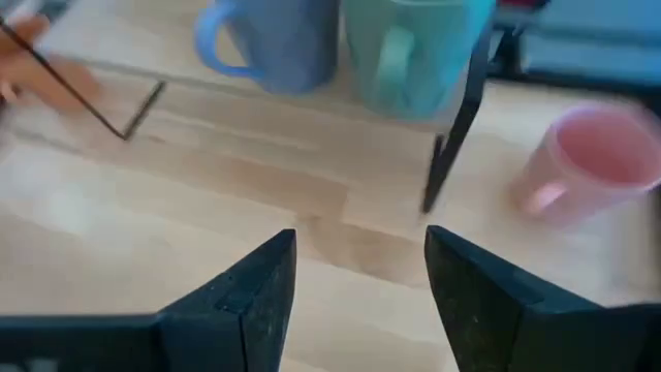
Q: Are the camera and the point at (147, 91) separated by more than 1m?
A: no
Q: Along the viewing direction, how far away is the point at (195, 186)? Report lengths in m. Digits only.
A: 0.402
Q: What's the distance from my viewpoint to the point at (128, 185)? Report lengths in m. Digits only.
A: 0.409
